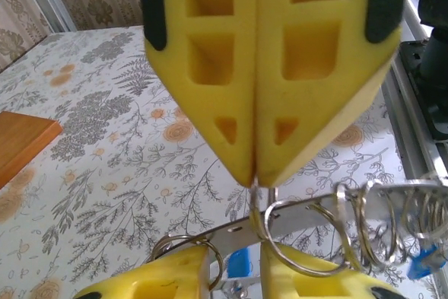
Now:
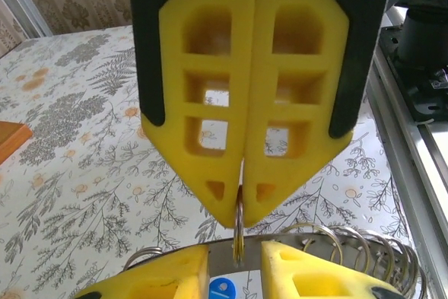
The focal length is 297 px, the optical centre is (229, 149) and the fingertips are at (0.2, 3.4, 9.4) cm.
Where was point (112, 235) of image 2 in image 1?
[142, 233]
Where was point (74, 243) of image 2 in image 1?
[106, 239]
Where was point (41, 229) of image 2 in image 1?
[75, 223]
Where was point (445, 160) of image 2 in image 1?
out of view
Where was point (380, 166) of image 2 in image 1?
[398, 181]
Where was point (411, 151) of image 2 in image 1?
[429, 168]
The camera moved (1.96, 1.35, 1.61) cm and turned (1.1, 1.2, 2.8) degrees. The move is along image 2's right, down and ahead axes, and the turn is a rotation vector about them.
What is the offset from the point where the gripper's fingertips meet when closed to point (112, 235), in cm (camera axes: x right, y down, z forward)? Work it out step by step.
In image 1: (142, 233)
Lens distortion: small
Without the rotation = (142, 233) rotated by (-1.1, -1.2, -2.8) degrees = (139, 244)
Parallax in x = 139 - 112 = 27 px
Pixels from centre = 139 - 229 = -90 px
Depth = (focal length * move right - pixels from centre * move ahead) / parallax = (297 * 1.96 - (-90) * 1.61) / 27 = (582.12 - (-144.9)) / 27 = 727.02 / 27 = 26.9 cm
Right of the camera = (x - centre x) * depth / focal length = (112 - 229) * 26.9 / 297 = -10.6 cm
Down from the camera = (y - centre y) * depth / focal length = (235 - 149) * 26.9 / 297 = 7.8 cm
Offset = (right, down, depth) - fingertips = (-10.6, 7.8, 26.9) - (0.2, 3.4, 9.4) = (-10.8, 4.4, 17.5) cm
Would the fingertips close on that exact spot? no
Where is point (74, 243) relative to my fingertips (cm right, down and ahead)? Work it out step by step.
In image 1: (106, 239)
Lens distortion: small
Without the rotation = (106, 239) rotated by (-1.1, -1.2, -2.8) degrees = (103, 252)
Parallax in x = 103 - 74 = 29 px
Pixels from centre = 103 - 229 = -126 px
Depth = (focal length * move right - pixels from centre * move ahead) / parallax = (297 * 1.96 - (-126) * 1.61) / 29 = (582.12 - (-202.86)) / 29 = 784.98 / 29 = 27.1 cm
Right of the camera ≈ -14.3 cm
Down from the camera ≈ 8.7 cm
Offset = (right, down, depth) - fingertips = (-14.3, 8.7, 27.1) - (0.2, 3.4, 9.4) = (-14.5, 5.3, 17.7) cm
Would the fingertips close on that exact spot? no
